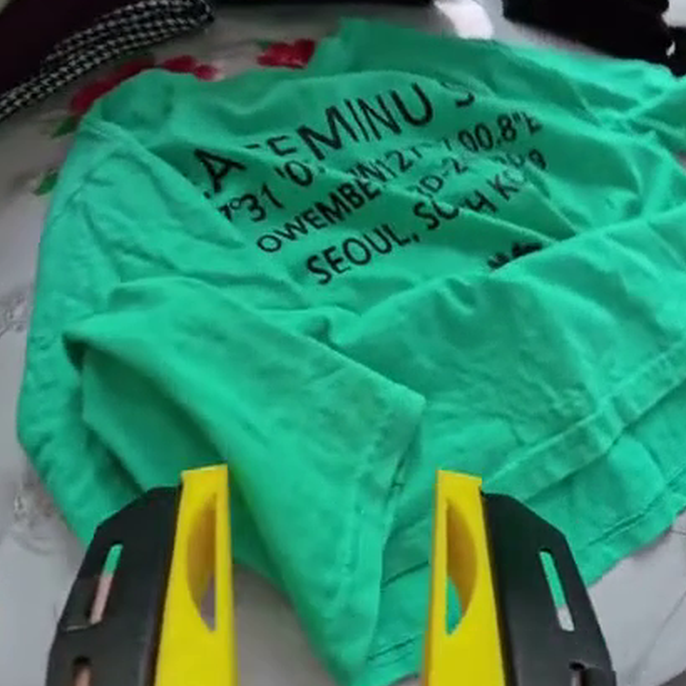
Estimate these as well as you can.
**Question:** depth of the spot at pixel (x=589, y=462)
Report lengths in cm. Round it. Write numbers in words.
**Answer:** Twenty-four centimetres.

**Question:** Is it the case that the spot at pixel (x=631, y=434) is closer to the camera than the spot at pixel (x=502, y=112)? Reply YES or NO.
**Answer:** YES.

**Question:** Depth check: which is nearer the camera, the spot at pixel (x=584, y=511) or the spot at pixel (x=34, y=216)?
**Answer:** The spot at pixel (x=584, y=511).

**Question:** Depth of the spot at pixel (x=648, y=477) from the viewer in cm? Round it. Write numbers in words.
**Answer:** Twenty-four centimetres.

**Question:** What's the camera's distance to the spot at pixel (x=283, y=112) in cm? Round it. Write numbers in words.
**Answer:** Thirty-nine centimetres.

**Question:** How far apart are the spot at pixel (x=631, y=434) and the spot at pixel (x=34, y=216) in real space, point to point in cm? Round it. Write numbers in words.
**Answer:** Forty-eight centimetres.

